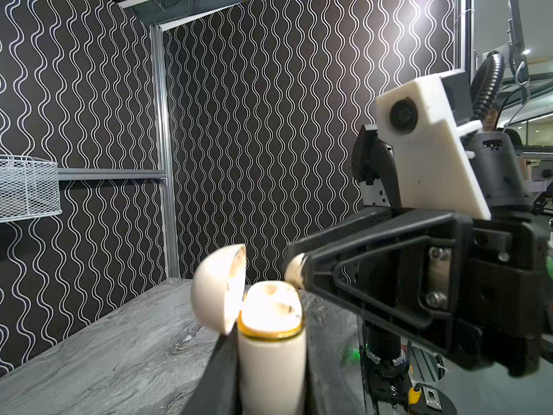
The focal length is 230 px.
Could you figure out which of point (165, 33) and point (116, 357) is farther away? point (165, 33)
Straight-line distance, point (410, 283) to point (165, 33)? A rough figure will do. 116 centimetres
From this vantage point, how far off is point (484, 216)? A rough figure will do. 13 centimetres
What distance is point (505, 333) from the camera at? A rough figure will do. 11 centimetres
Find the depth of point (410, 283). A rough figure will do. 12 centimetres
